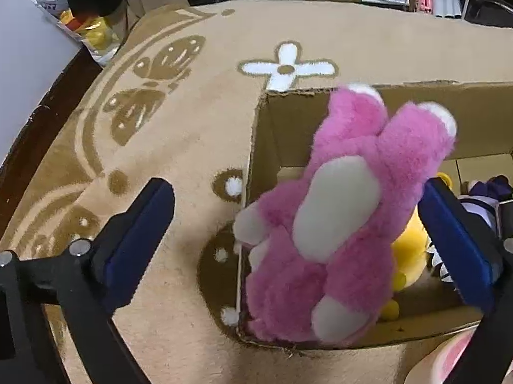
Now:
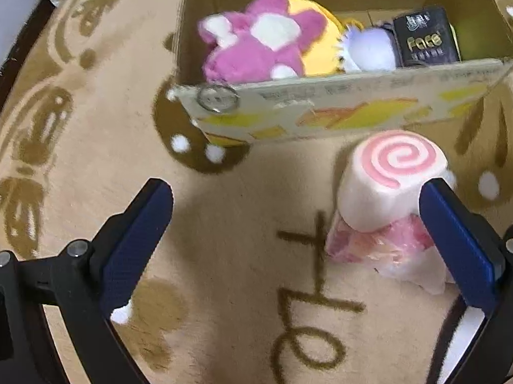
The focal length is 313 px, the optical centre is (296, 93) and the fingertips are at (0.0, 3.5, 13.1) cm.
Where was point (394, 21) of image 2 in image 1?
[500, 203]
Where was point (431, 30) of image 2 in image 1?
out of view
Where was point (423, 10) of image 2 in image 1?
out of view
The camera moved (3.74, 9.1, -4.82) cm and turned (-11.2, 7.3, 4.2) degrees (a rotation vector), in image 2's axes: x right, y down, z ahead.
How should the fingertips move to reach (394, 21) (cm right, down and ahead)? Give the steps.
Match in image 1: (500, 203)
Lens distortion: too large to triangulate
Depth ≈ 23.9 cm
Right of the camera ≈ 7.9 cm
Down from the camera ≈ -5.8 cm
From the fingertips = (right, down, depth) - fingertips = (7.9, -5.8, 23.9) - (0.0, 3.5, 13.1) = (7.9, -9.3, 10.8) cm
Would the fingertips close on that exact spot? no
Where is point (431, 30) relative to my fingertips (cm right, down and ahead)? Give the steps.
Match in image 1: out of view, so can't triangulate
Depth ≈ 22.5 cm
Right of the camera ≈ 10.6 cm
Down from the camera ≈ -5.0 cm
From the fingertips = (right, down, depth) - fingertips = (10.6, -5.0, 22.5) - (0.0, 3.5, 13.1) = (10.6, -8.5, 9.4) cm
Would the fingertips close on that exact spot? no
